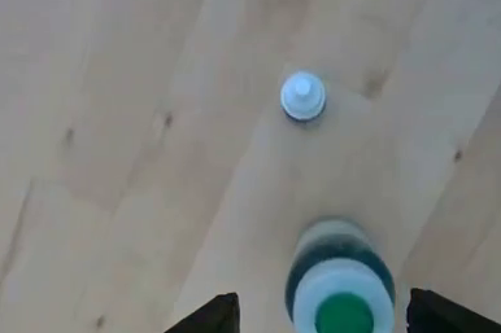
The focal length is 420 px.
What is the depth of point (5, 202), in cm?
20.8
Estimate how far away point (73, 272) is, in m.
0.212
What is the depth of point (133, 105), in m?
0.197
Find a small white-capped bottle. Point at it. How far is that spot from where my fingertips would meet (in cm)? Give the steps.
Where the fingertips would meet: at (320, 301), depth ~ 11.0 cm
Small white-capped bottle: at (304, 96), depth ~ 17.2 cm
Forward = object depth - fingertip depth = 17.2 - 11.0 = 6.2 cm
Right of the fingertips ~ -0.1 cm
Down from the fingertips ~ -7.3 cm
Distance = sqrt(forward**2 + right**2 + down**2) = sqrt(6.2**2 + (-0.1)**2 + (-7.3)**2) = 9.6 cm
